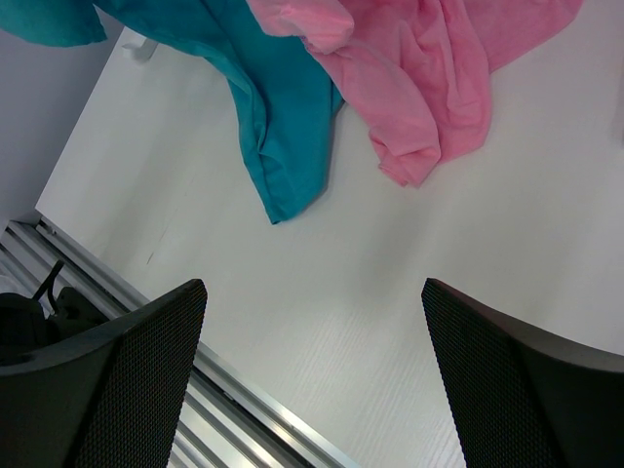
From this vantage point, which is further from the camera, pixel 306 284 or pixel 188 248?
pixel 188 248

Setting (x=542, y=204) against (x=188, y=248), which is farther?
(x=188, y=248)

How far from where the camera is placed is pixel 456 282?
320 mm

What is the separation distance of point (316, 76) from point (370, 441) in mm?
355

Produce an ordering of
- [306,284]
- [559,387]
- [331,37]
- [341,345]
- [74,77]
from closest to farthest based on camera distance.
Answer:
[559,387]
[331,37]
[341,345]
[306,284]
[74,77]

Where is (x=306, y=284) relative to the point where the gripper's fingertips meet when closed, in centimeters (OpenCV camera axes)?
(-0.7, 2.6, 22.9)

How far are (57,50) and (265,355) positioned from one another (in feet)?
1.833

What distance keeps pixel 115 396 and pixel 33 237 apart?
0.642 meters

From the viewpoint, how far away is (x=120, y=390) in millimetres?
86

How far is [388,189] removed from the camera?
36.2cm

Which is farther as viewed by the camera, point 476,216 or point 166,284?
point 166,284

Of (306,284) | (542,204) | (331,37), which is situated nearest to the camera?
(331,37)

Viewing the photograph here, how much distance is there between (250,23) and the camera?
0.443 m

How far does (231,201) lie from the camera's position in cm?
43.9

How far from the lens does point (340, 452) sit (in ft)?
1.090

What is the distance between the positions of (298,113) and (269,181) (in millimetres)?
79

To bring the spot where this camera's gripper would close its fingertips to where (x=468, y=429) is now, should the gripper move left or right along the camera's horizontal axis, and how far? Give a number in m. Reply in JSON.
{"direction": "right", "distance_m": 0.045}

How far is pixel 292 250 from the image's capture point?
15.45 inches

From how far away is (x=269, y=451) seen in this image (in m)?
0.359

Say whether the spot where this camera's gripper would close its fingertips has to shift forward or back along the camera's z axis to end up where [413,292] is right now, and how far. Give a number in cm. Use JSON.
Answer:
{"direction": "forward", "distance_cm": 18.4}

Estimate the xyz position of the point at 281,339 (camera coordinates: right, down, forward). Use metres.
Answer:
(-0.034, 0.100, 0.377)

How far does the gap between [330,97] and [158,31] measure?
19.9 cm

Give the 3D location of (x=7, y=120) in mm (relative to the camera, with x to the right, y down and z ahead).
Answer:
(-457, -174, 559)

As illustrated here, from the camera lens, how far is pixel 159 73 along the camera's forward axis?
0.541 meters

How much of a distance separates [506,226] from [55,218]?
2.000 feet

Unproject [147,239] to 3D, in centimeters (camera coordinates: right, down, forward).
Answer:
(-21.3, 0.2, 48.2)

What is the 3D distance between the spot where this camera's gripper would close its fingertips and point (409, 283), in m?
0.206
